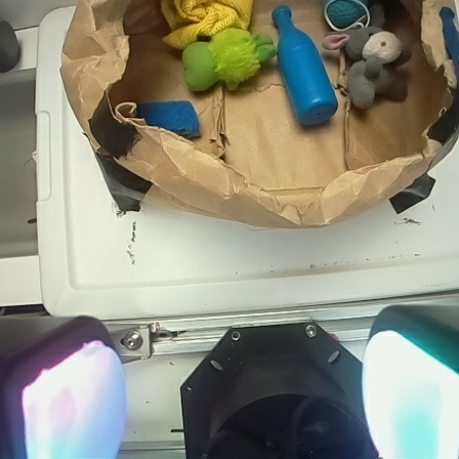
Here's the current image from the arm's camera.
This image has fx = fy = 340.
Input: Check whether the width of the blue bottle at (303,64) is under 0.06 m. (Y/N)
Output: Y
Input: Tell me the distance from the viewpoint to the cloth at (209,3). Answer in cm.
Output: around 26.4 cm
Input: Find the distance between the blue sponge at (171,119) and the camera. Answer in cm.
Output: around 27.0 cm
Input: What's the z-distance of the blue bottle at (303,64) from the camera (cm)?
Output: around 26.2 cm
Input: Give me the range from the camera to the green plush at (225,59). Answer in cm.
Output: around 25.9 cm
